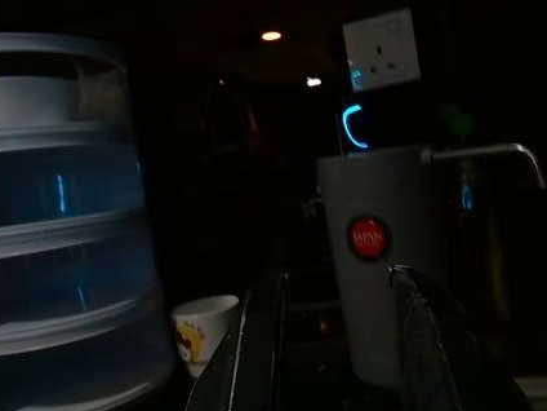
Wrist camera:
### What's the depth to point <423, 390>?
About 7.9 centimeters from the camera.

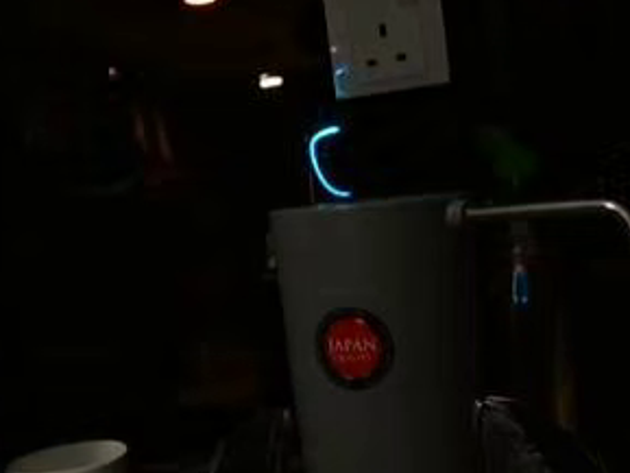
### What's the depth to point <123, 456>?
About 59.3 centimeters from the camera.

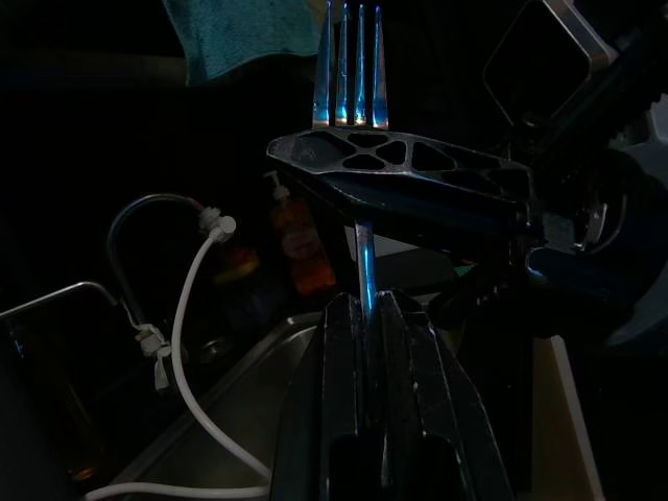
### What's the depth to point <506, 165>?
About 12.1 centimeters from the camera.

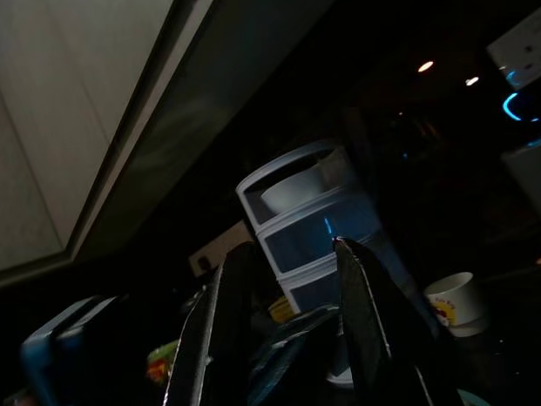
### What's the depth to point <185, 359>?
About 6.7 centimeters from the camera.

